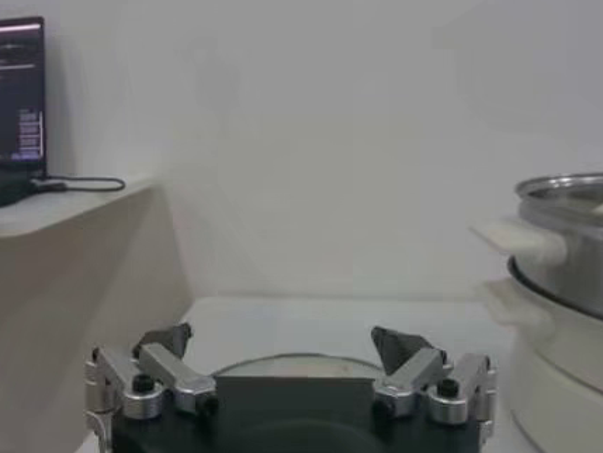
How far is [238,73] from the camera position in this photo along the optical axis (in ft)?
2.288

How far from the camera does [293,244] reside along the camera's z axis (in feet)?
2.452

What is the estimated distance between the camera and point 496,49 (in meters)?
0.655

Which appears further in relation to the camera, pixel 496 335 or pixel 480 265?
pixel 480 265

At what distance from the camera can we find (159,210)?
29.92 inches

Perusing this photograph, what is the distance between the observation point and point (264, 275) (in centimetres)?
76.5

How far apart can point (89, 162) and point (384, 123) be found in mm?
487

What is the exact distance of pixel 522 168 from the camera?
2.251 ft

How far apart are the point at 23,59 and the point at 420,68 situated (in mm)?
614

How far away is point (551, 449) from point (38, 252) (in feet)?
2.646

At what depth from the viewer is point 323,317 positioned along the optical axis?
67.8 cm

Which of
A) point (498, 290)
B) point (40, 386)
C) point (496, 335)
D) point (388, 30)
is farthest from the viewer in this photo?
point (40, 386)

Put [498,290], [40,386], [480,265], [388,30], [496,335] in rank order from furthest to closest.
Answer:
[40,386], [480,265], [388,30], [496,335], [498,290]

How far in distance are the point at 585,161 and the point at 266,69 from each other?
47.3cm

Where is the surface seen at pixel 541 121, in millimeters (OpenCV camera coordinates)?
(335, -147, 670)

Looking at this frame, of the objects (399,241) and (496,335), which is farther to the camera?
(399,241)

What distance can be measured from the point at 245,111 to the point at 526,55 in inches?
15.89

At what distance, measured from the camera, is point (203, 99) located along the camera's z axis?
71.1 cm

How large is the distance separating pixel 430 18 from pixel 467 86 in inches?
4.22

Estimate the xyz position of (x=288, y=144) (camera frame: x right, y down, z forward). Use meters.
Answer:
(-0.021, -0.127, 0.713)

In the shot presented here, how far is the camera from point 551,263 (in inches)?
14.28

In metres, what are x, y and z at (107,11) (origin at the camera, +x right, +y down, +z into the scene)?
(-0.305, -0.337, 0.696)

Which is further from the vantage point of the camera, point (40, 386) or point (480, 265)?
point (40, 386)
